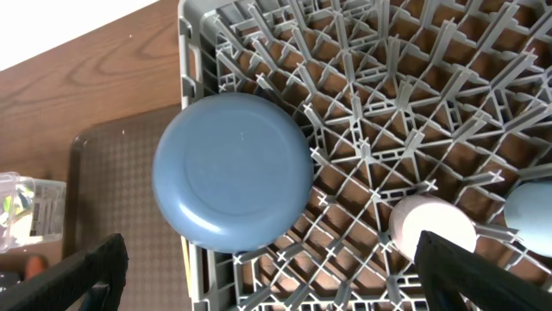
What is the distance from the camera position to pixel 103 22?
0.605m

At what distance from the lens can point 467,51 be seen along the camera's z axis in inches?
13.76

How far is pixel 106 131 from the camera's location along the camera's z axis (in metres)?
0.544

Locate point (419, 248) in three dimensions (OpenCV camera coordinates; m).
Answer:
(0.046, 0.030, 0.088)

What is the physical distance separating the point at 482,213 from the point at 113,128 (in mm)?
606

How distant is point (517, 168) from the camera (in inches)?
12.39

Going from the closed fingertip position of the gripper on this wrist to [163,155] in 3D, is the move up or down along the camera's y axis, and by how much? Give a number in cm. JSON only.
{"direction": "up", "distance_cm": 3.4}

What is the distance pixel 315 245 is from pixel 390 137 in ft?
0.567

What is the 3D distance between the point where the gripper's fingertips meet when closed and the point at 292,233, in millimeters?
302

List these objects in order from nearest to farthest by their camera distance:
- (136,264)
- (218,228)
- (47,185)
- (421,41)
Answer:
(218,228), (421,41), (136,264), (47,185)

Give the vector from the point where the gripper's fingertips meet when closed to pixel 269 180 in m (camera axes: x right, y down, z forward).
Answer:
(-0.004, -0.006, 0.213)

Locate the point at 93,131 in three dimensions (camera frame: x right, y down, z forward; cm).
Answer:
(-36.0, -4.4, 55.6)

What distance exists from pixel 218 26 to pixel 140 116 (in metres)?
0.226

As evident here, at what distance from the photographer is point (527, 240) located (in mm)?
264

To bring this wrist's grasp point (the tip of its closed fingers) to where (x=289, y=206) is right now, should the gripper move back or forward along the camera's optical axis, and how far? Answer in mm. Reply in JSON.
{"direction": "forward", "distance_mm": 211}

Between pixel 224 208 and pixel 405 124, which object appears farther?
pixel 405 124

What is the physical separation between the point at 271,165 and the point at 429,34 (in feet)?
0.906

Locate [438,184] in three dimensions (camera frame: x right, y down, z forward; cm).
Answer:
(20.1, 3.7, 33.9)

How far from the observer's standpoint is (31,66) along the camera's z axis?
670mm

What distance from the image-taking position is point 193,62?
41.9 centimetres

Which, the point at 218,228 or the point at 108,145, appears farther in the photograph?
the point at 108,145

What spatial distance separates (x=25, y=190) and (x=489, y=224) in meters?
0.684

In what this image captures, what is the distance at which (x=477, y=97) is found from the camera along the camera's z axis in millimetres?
338

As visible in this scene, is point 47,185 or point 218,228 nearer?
point 218,228

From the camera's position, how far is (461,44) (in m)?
0.354

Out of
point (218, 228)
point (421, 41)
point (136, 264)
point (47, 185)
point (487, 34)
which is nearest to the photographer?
point (218, 228)

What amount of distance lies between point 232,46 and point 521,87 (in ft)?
1.290
